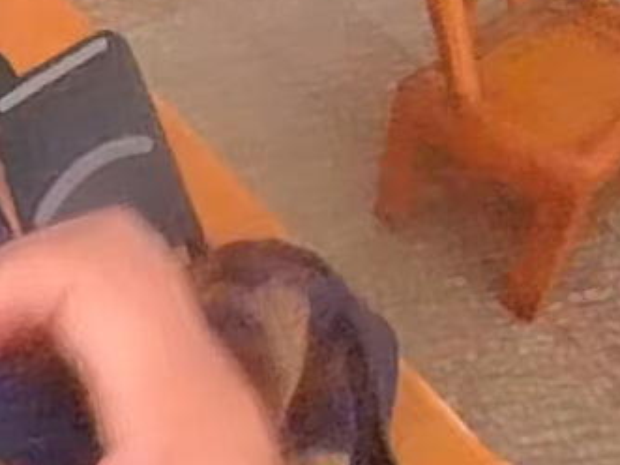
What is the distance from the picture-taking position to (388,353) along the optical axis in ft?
1.278

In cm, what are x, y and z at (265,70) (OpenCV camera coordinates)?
(-6.7, -23.8, 161.7)

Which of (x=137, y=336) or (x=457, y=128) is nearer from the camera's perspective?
(x=137, y=336)

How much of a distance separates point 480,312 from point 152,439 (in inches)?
45.97

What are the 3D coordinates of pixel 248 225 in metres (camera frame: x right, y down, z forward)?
(-0.027, -0.003, 0.482)

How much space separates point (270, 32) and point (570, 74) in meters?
0.445

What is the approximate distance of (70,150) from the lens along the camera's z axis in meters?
0.377

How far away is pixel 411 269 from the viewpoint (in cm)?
138.1

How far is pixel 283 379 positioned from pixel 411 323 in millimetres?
996

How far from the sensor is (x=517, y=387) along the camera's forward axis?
1.298 m

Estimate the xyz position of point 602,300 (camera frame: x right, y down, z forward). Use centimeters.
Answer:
(35.8, 8.3, 138.3)

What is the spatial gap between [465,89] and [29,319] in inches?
41.93

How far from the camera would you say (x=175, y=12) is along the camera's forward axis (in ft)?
5.162

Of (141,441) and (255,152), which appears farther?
(255,152)

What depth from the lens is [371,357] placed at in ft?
1.263

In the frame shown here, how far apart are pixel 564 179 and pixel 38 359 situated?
1.109 metres

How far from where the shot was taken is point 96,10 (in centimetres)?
157.0

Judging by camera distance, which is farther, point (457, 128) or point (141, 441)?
point (457, 128)

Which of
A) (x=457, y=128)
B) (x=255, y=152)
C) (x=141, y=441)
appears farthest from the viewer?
(x=255, y=152)

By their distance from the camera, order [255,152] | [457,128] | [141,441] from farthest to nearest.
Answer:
[255,152] > [457,128] > [141,441]

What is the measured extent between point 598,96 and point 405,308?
36.3 cm

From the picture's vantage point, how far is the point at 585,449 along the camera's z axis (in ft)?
4.068

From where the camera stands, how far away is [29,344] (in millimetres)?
223
